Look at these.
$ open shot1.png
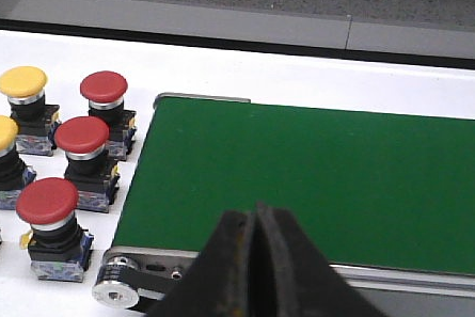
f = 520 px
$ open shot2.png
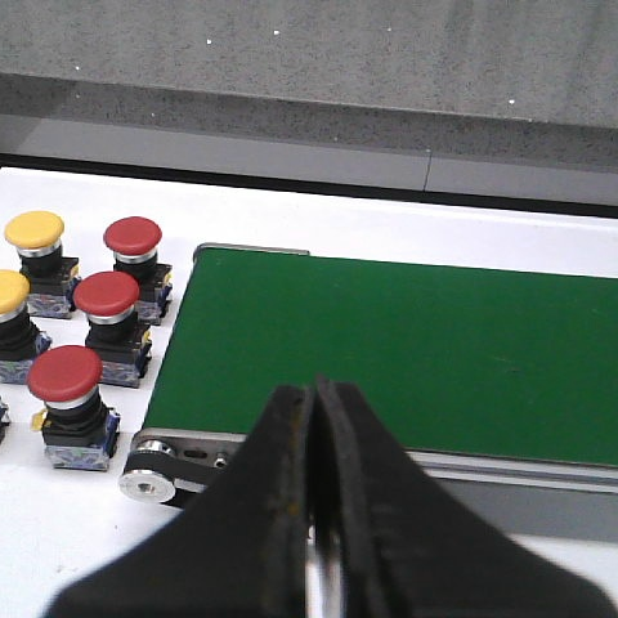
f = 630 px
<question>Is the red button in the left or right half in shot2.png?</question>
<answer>Left</answer>
